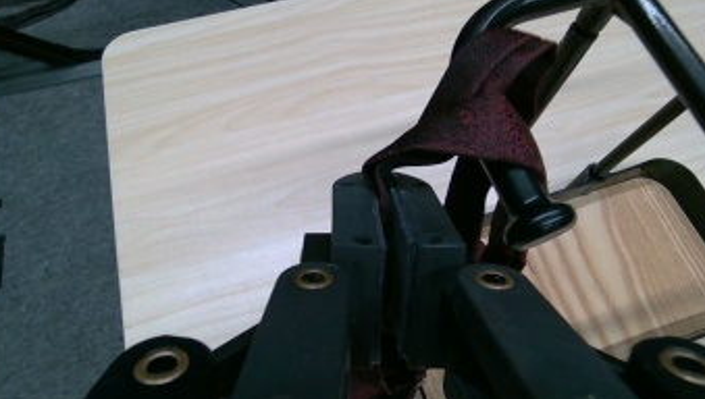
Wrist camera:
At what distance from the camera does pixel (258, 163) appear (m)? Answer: 0.305 metres
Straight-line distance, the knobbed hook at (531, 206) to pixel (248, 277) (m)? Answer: 0.224 metres
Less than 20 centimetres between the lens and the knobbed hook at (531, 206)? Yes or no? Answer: yes
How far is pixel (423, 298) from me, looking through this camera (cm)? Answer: 8.5 centimetres
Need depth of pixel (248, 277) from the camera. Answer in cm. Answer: 27.0 centimetres
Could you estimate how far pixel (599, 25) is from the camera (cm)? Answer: 12.0 centimetres
